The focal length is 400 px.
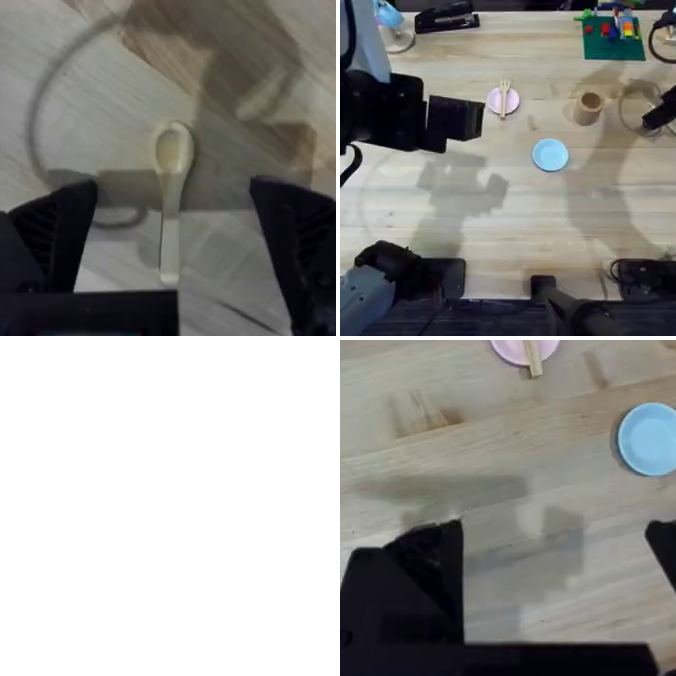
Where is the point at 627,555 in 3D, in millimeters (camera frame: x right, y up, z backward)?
(129, -51, -459)

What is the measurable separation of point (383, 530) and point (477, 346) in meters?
0.219

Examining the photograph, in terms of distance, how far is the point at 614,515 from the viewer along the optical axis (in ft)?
1.499

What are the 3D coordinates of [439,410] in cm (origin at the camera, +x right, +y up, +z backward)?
(-7.2, 10.2, -41.9)

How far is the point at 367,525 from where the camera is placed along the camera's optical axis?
15.86 inches

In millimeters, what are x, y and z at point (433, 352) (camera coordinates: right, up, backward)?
(-79, 163, -418)

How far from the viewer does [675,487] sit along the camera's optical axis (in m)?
0.471

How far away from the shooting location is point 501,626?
0.431m

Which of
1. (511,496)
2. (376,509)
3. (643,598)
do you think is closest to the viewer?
(376,509)

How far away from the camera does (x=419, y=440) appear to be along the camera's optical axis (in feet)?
1.359

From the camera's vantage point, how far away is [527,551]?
0.437 metres

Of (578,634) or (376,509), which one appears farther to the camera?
(578,634)

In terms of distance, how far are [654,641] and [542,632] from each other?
0.413 feet

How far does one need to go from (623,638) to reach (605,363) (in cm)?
30.0

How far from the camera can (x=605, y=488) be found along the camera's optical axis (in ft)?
1.493

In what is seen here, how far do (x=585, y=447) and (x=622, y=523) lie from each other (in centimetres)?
9.3

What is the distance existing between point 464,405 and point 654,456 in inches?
8.43

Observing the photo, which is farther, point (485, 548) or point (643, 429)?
point (643, 429)

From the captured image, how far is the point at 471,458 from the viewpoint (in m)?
0.425

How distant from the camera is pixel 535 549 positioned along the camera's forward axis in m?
0.439

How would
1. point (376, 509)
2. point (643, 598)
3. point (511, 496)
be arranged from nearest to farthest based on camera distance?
1. point (376, 509)
2. point (511, 496)
3. point (643, 598)

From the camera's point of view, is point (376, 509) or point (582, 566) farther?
point (582, 566)

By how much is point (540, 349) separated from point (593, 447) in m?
0.119
